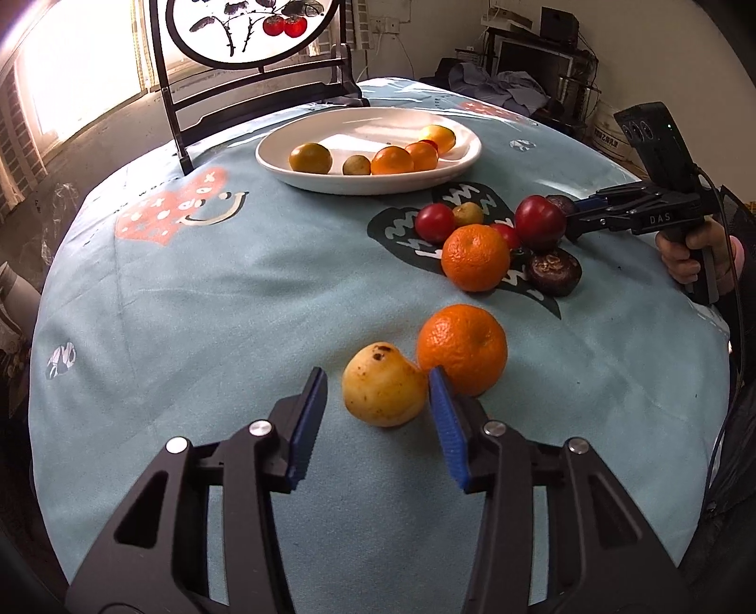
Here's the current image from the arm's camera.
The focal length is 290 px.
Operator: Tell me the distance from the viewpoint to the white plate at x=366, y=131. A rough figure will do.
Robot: 37 cm
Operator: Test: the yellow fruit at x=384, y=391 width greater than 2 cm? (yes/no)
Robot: yes
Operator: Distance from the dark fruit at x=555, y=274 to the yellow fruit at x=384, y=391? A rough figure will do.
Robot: 15 cm
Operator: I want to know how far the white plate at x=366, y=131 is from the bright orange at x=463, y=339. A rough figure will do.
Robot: 36 cm
